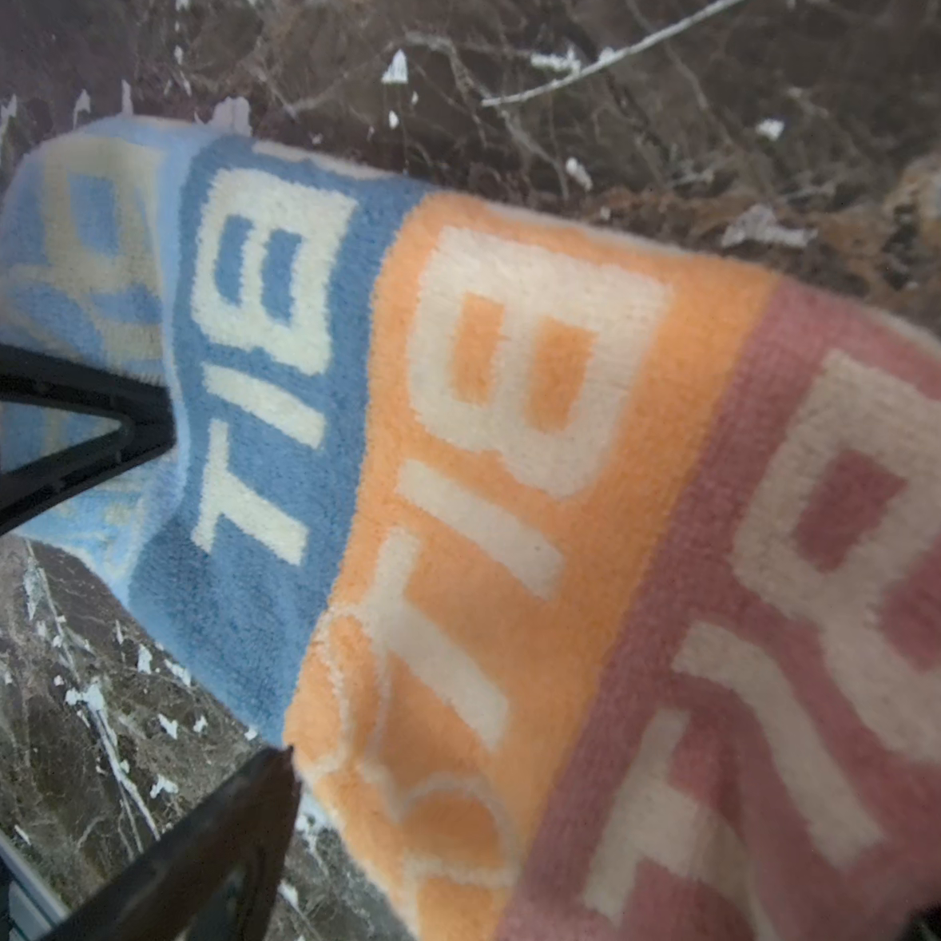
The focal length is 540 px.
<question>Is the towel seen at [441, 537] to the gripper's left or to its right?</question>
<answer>My answer: left.</answer>
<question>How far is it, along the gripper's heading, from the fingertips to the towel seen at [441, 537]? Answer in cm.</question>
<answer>Approx. 2.6 cm.</answer>
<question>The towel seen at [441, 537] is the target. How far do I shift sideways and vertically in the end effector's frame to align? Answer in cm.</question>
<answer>You'd move 2.0 cm left and 3.0 cm up.</answer>
